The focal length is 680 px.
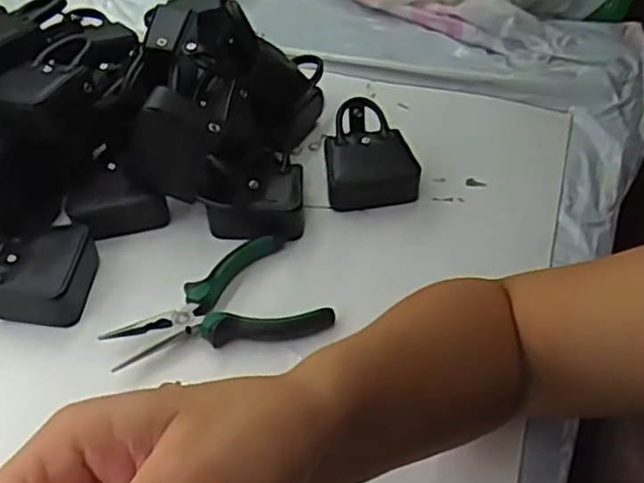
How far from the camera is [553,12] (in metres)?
0.80

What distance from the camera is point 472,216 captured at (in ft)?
1.92

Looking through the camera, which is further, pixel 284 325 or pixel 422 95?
pixel 422 95

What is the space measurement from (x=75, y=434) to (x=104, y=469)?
1.3cm

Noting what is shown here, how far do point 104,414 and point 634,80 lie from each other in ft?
2.25

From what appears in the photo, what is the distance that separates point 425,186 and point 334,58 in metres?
0.21

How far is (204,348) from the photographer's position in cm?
48.0

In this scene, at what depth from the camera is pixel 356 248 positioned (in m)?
0.58

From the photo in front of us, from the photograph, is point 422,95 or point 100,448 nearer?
point 100,448

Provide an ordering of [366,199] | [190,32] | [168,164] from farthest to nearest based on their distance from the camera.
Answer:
[190,32] → [366,199] → [168,164]

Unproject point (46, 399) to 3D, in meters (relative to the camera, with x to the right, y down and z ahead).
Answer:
(-0.185, 0.106, 0.456)

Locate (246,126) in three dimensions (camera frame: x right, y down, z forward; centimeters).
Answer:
(-6.2, -9.5, 56.0)

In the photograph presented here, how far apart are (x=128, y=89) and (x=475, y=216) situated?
0.32 metres

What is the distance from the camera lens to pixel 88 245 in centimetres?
53.3

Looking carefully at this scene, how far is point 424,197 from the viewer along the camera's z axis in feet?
1.94

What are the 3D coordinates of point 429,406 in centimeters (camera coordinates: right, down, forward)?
(5.2, 8.1, 33.4)

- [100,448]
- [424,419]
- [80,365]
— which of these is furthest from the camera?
[80,365]

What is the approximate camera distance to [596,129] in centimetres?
65.5

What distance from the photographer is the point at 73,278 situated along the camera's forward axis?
49.2 cm

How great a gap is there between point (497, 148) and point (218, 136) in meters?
0.27

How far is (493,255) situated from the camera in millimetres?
594

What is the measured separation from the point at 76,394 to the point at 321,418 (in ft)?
0.94
